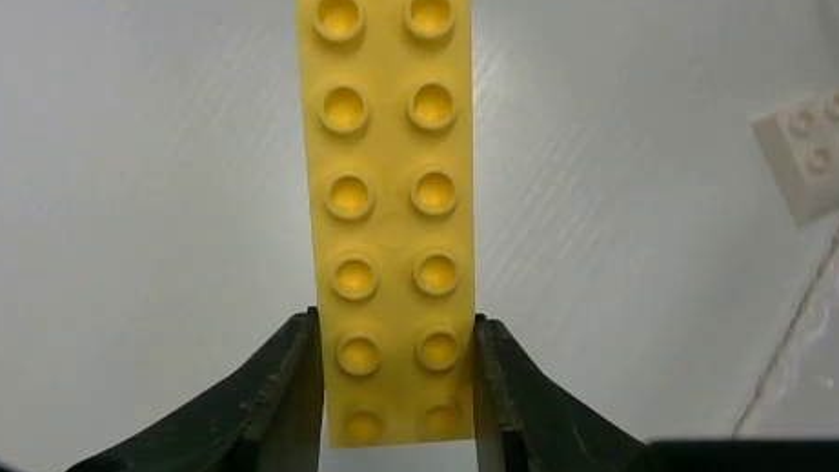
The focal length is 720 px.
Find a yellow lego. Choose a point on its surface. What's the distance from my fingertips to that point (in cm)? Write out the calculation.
Where the fingertips would meet: at (400, 334), depth ~ 14.9 cm
Yellow lego: at (383, 35), depth ~ 13.1 cm
Forward = object depth - fingertip depth = 13.1 - 14.9 = -1.8 cm
Right of the fingertips ~ -0.2 cm
Down from the fingertips ~ -5.7 cm
Total distance = sqrt(forward**2 + right**2 + down**2) = sqrt((-1.8)**2 + (-0.2)**2 + (-5.7)**2) = 6.0 cm
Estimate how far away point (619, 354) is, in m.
0.291
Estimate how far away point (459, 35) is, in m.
0.132
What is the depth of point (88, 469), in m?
0.073
